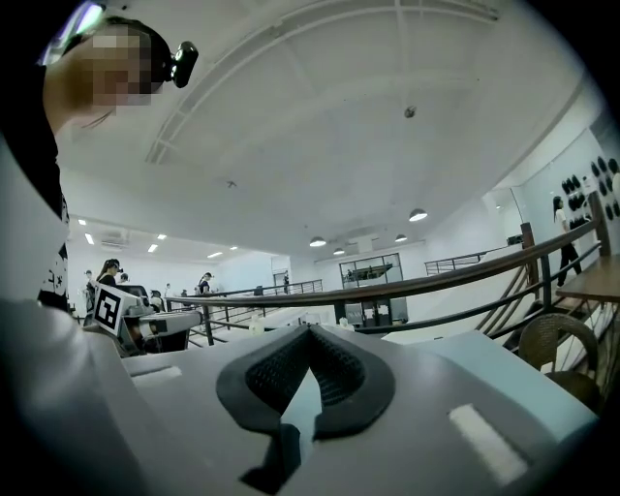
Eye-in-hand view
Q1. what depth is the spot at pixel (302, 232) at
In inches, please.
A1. It's 265.9 in away.

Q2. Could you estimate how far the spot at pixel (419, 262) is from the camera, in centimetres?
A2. I'd say 646.4 cm.

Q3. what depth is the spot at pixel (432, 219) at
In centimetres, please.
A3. Close to 498.6 cm.

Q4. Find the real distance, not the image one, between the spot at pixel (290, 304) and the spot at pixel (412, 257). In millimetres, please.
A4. Around 7976 mm, point to point.

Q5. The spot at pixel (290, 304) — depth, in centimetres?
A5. 87.4 cm or so.

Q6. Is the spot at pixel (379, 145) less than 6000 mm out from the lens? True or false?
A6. true

